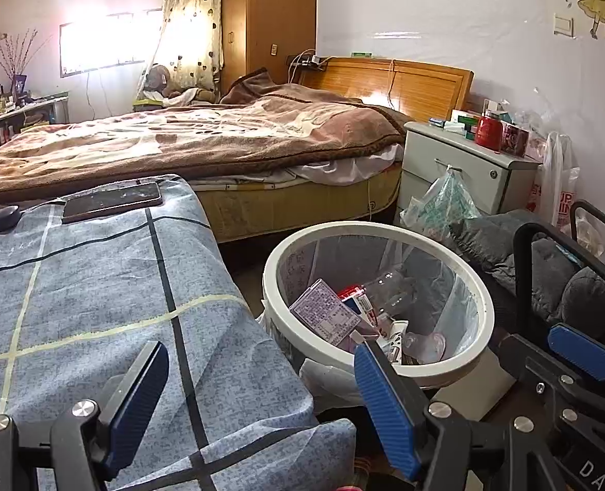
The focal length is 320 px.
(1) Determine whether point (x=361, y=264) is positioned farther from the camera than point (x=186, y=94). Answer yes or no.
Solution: No
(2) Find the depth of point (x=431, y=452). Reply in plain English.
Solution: Somewhere near 6.2cm.
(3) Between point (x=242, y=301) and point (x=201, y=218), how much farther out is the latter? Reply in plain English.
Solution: Around 12.8cm deeper.
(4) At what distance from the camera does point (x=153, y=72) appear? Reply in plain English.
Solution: It's 218.7cm away.
